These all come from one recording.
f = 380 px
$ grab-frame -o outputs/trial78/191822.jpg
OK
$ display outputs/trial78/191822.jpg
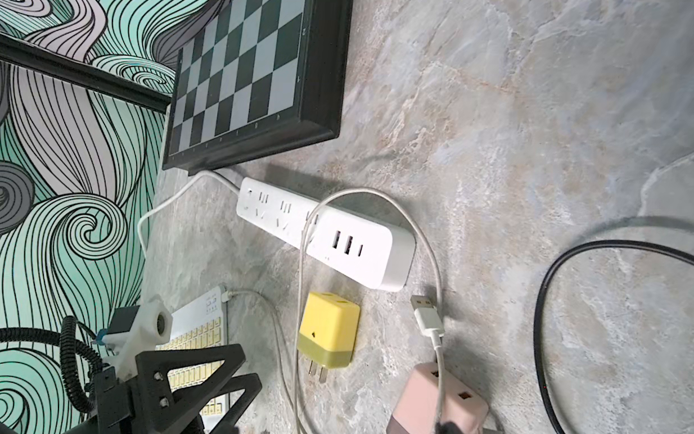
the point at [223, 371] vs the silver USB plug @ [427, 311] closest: The silver USB plug @ [427, 311].
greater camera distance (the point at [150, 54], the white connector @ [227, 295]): The point at [150, 54].
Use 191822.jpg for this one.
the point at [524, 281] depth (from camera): 20.7 cm.
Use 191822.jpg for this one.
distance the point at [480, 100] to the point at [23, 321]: 78.3 cm.
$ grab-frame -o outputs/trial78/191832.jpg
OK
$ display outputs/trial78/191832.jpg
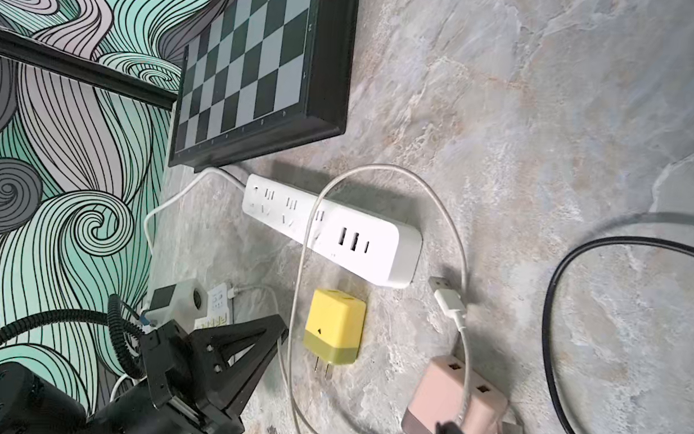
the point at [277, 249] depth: 39.1 cm.
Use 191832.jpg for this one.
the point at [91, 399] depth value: 69.1 cm.
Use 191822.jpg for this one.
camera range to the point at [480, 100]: 24.2 cm.
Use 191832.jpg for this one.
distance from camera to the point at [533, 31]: 22.5 cm.
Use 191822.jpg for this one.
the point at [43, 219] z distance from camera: 64.4 cm.
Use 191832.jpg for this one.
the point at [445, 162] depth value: 25.5 cm.
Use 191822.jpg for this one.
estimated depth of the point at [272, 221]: 35.1 cm.
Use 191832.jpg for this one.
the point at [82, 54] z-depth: 64.6 cm.
